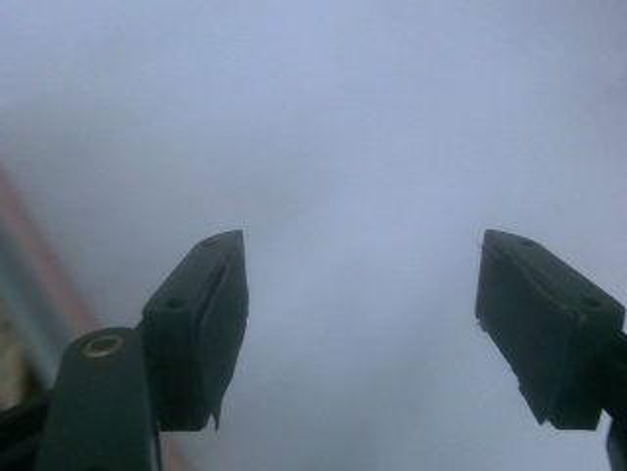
In this image, the depth of the spot at pixel (547,271) is roughly 8.1 cm.
In this image, the depth of the spot at pixel (126,28) is roughly 21.8 cm.
Of the spot at pixel (577,405) and the spot at pixel (357,395), the one with the larger depth is the spot at pixel (357,395).
In this image, the depth of the spot at pixel (608,338) is roughly 6.8 cm.
The spot at pixel (308,279) sits 19.8 cm from the camera.
